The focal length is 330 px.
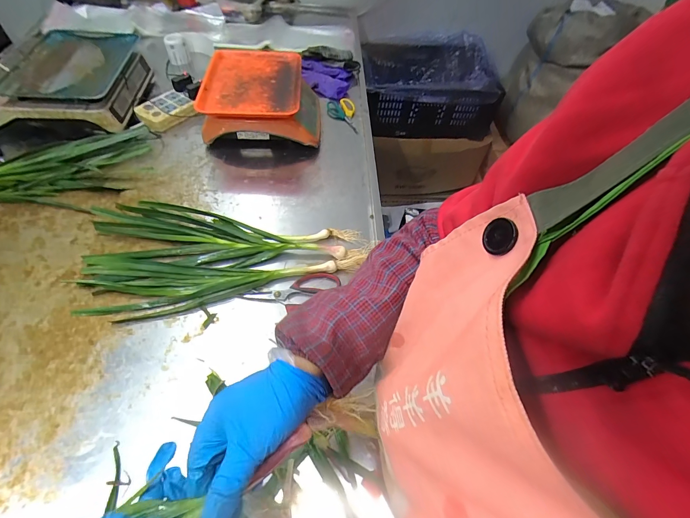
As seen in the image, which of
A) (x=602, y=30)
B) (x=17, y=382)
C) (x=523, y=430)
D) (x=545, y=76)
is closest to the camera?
(x=523, y=430)

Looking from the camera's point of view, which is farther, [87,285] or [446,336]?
[87,285]

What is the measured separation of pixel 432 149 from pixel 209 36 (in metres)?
0.991

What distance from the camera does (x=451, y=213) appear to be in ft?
1.115

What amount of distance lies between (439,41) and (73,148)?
150.9cm

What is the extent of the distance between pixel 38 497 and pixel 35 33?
1.519m

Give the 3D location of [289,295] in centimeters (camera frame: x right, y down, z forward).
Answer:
(-10.3, 6.9, 60.7)

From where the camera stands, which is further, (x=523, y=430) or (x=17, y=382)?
(x=17, y=382)

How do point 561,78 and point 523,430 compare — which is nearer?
point 523,430

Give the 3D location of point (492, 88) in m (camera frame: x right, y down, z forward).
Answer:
(0.617, -0.710, 1.359)

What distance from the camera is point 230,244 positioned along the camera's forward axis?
642mm

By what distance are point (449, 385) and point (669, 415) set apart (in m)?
0.085

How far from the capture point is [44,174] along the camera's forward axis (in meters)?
0.718

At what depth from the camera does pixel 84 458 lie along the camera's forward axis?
45.0 cm

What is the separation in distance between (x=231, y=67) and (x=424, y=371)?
3.030 feet

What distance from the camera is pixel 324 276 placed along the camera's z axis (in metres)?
0.636

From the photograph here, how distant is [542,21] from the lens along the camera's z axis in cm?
127.8

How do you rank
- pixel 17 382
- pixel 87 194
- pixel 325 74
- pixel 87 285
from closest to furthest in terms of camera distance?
pixel 17 382 < pixel 87 285 < pixel 87 194 < pixel 325 74

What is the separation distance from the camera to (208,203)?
729 millimetres

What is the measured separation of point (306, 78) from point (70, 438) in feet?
3.332

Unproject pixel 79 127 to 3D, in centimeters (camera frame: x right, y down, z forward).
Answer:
(-65.6, -32.5, 80.6)

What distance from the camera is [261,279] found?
2.009ft

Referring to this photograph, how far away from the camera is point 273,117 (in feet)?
2.472
